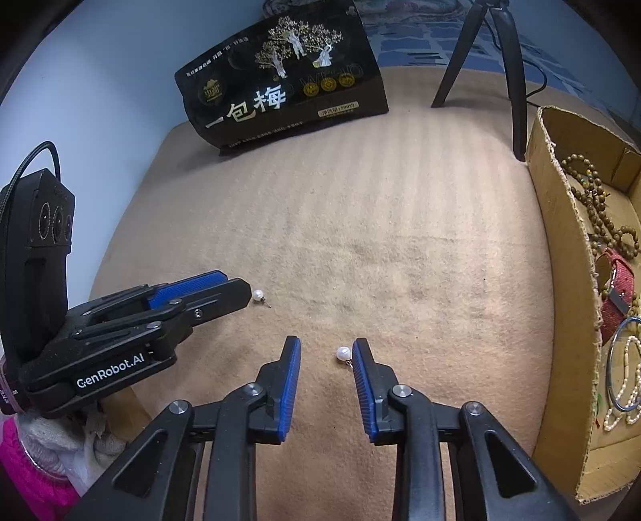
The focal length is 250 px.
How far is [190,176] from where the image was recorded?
32.0 cm

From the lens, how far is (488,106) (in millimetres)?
191

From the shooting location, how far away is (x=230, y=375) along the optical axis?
17.0 centimetres

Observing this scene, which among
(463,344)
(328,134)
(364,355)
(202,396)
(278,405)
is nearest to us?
(278,405)

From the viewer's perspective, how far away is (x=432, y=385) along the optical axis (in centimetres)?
12.4

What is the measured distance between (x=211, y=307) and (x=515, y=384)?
184 millimetres

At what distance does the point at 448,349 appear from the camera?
129 mm

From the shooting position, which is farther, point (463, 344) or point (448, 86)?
point (448, 86)

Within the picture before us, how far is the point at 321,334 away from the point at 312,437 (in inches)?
2.73

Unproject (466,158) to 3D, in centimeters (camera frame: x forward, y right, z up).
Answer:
(17.4, 12.9, 10.7)

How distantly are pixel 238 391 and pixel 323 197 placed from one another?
173 mm

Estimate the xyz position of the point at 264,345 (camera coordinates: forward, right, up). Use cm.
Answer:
(17.0, -4.2, -4.9)

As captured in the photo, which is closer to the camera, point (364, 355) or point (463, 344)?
point (364, 355)

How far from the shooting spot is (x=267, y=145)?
10.79 inches

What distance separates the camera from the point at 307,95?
0.213 meters

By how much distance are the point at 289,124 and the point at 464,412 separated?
12.00 inches

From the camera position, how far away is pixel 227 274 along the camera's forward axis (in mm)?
211

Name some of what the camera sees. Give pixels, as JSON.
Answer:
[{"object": "cardboard box", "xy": [561, 249]}]
